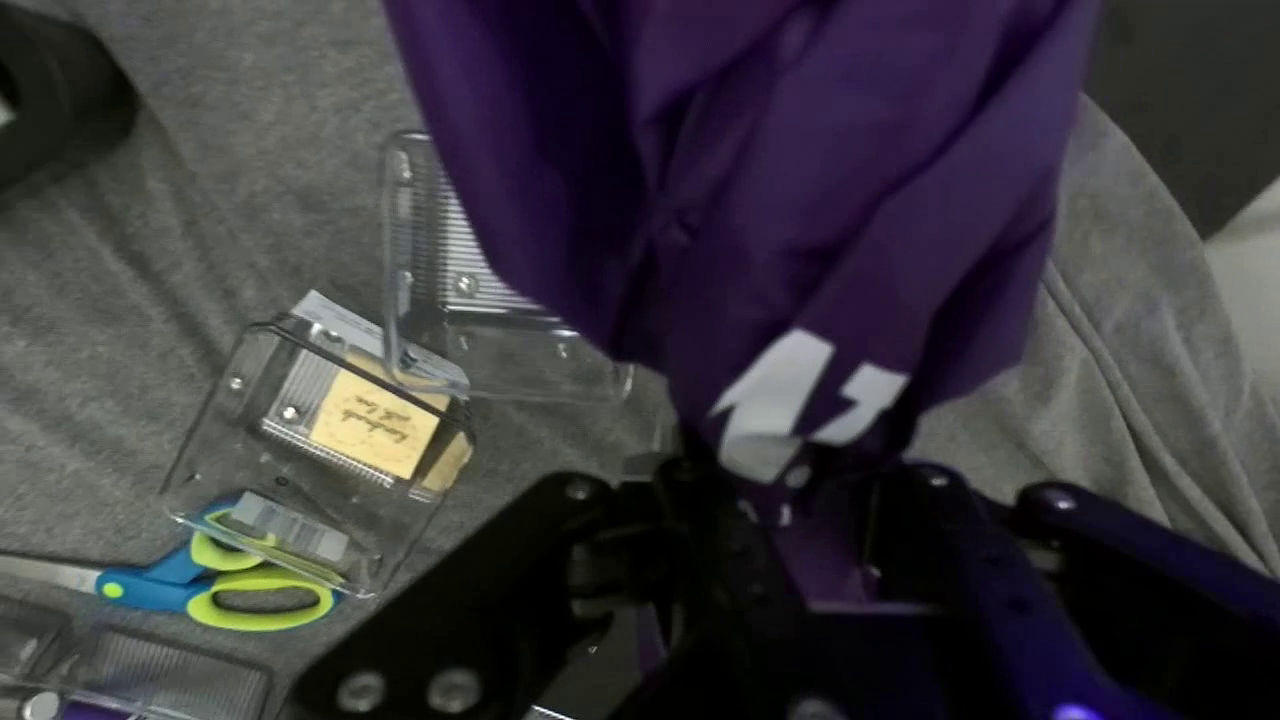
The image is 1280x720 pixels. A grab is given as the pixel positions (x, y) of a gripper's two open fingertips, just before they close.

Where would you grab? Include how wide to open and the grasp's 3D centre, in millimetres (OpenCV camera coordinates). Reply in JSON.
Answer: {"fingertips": [[209, 479], [367, 550]], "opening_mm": 81, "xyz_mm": [-172, 75, 360]}

